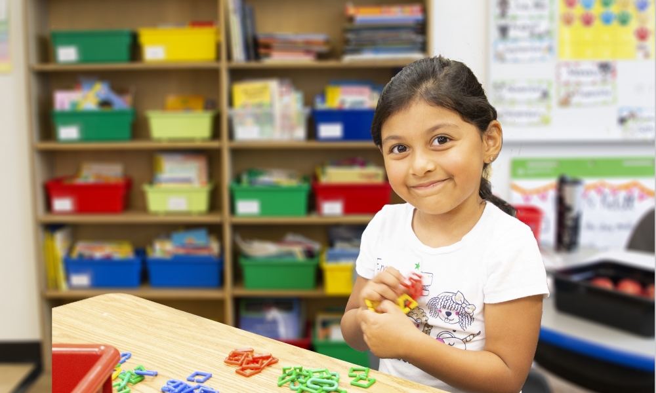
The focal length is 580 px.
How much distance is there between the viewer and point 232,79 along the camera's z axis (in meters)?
3.01

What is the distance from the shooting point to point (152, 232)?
317 cm

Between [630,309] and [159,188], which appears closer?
[630,309]

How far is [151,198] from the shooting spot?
9.48 ft

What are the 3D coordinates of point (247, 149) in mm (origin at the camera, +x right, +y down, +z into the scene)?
(-425, -248, 3047)

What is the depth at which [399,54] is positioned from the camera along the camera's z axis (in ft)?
8.85

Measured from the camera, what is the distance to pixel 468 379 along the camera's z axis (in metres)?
0.81

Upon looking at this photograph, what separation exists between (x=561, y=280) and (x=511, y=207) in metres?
0.60

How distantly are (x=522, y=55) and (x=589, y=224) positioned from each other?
990 millimetres

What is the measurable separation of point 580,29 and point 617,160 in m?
0.73

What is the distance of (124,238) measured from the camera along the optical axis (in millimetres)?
3170

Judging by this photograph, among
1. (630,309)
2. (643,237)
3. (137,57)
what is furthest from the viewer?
(137,57)

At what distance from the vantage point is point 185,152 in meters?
3.01

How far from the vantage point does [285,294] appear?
286 centimetres

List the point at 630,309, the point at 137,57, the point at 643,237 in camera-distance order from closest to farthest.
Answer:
the point at 630,309, the point at 643,237, the point at 137,57

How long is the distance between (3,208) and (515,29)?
2.87m

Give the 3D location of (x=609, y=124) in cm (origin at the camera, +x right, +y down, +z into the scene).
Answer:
(149, -38, 306)

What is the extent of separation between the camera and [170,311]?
895 millimetres

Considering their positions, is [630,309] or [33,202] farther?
[33,202]

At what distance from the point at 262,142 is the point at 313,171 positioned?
1.37ft

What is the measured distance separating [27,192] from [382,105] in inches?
109

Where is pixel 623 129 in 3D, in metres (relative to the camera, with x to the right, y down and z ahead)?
(1.57, -0.36, 3.06)
